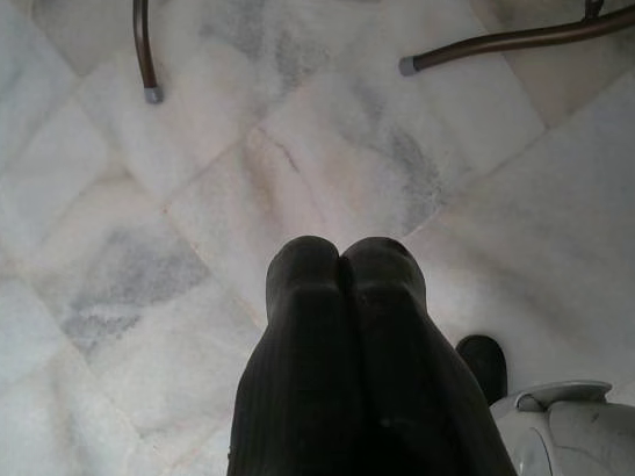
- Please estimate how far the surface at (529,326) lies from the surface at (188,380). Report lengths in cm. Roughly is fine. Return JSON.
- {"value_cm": 45}
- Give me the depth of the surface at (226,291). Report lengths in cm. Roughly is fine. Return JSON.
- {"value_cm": 64}
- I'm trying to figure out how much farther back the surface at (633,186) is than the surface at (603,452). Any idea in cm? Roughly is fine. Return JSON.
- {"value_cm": 36}
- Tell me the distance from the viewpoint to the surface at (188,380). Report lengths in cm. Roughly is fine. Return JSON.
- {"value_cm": 64}
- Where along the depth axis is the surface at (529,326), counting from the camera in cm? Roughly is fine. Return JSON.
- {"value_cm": 58}
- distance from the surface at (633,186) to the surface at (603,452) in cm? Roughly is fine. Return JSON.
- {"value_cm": 47}
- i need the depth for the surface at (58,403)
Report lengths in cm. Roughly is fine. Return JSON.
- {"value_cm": 66}
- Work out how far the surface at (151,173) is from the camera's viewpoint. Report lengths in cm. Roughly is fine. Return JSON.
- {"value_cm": 67}
